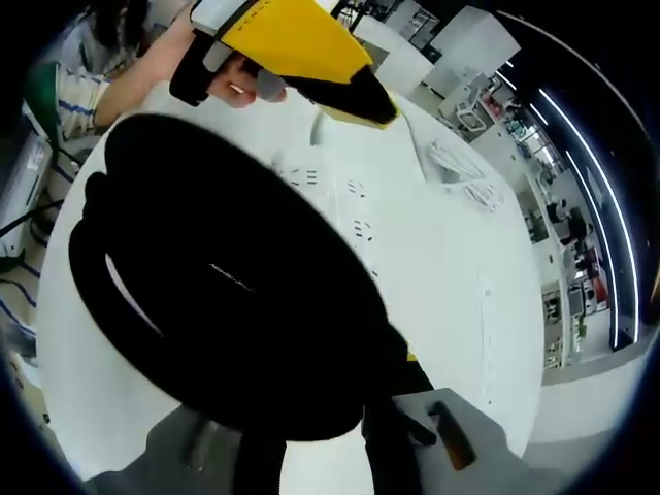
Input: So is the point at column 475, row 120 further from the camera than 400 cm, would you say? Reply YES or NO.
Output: NO
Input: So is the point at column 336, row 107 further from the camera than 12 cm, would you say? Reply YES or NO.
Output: NO
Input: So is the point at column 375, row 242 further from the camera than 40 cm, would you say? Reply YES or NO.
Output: NO
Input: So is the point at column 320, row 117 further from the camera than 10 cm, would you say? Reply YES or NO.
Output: YES
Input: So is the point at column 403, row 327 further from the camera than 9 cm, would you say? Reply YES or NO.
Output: YES
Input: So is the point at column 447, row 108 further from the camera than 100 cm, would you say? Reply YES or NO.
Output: YES
